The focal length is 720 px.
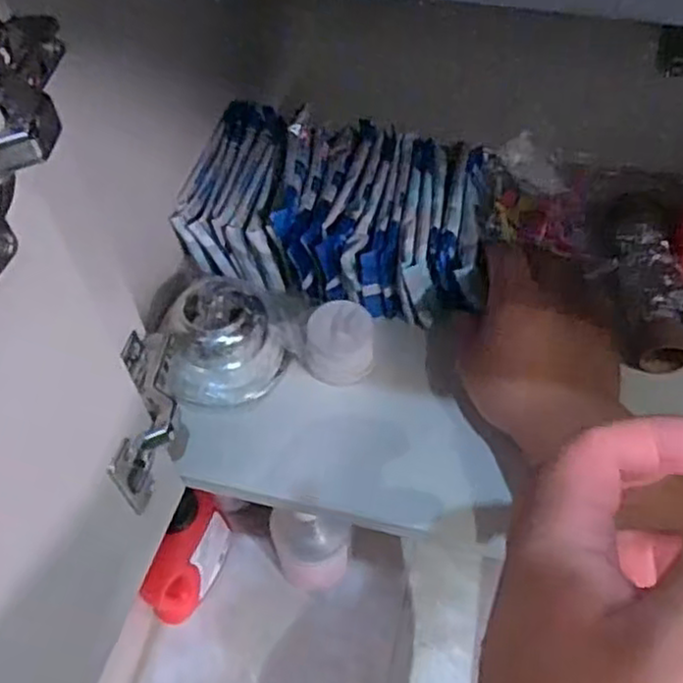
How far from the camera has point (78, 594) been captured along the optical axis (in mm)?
370

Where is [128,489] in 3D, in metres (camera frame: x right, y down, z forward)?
(-0.119, 0.082, 0.399)

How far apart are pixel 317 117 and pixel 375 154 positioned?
0.065 m

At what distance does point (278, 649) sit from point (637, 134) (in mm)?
583

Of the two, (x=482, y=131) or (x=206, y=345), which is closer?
(x=206, y=345)

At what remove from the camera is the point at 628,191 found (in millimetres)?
551

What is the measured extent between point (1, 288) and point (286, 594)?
0.572 metres

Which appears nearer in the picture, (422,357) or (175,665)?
(422,357)

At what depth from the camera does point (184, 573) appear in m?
0.694

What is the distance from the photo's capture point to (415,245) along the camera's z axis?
19.71 inches

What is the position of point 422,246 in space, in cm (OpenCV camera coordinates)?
(5.7, -6.6, 50.0)

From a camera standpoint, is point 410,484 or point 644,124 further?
point 644,124

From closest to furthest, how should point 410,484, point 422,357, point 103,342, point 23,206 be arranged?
point 23,206
point 103,342
point 410,484
point 422,357

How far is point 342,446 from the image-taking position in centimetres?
48.8

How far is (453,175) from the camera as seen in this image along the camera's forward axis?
0.544 m

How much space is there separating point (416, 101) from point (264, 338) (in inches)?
9.05

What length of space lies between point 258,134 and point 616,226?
0.950 feet

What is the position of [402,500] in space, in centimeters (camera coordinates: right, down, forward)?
(4.0, 10.3, 46.3)

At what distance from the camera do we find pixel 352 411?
50.4 centimetres

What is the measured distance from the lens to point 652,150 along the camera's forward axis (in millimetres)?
547

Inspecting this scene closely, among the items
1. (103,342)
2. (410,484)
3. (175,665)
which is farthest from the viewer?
(175,665)

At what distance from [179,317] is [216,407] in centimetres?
6.8

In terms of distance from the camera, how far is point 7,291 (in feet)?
0.866
